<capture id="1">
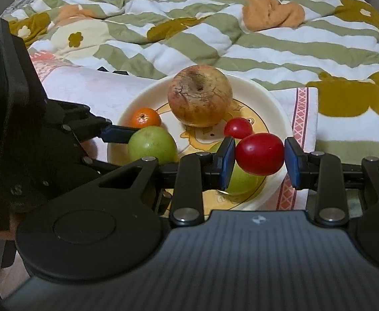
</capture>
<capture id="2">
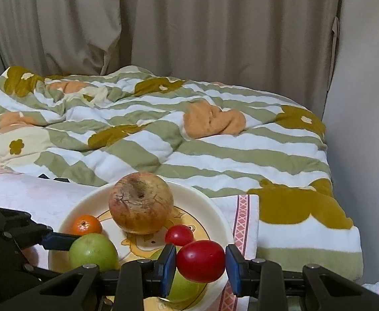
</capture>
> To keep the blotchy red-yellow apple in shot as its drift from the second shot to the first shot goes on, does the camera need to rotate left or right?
right
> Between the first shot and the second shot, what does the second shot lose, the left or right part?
left
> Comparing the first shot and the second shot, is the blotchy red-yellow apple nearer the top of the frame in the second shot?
no
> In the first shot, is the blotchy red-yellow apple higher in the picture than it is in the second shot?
yes
